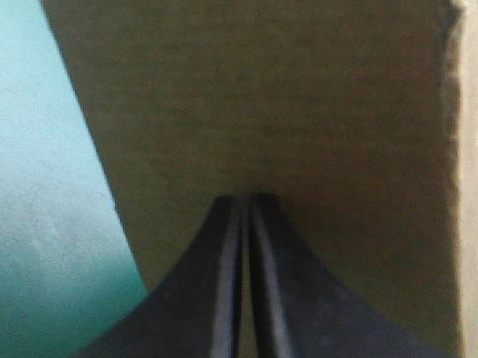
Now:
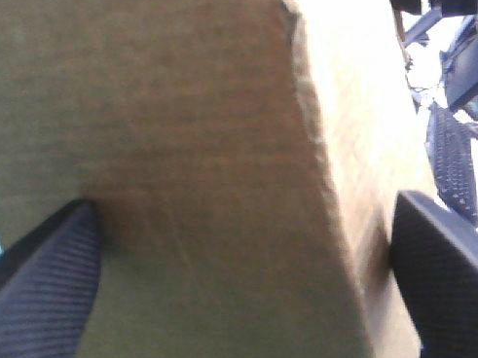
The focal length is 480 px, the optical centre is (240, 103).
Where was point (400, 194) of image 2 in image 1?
moved
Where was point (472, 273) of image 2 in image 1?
on the gripper
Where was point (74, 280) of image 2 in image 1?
on the gripper
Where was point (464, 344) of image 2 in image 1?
on the gripper
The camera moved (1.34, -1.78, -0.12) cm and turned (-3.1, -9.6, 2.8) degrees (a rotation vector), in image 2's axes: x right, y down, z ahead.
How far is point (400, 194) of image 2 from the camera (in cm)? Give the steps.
In image 1: it moved, so can't triangulate
Estimated depth ≈ 11.4 cm
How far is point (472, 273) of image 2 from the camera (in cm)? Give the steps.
In image 1: it moves with the camera, so can't triangulate
Estimated depth ≈ 8.3 cm
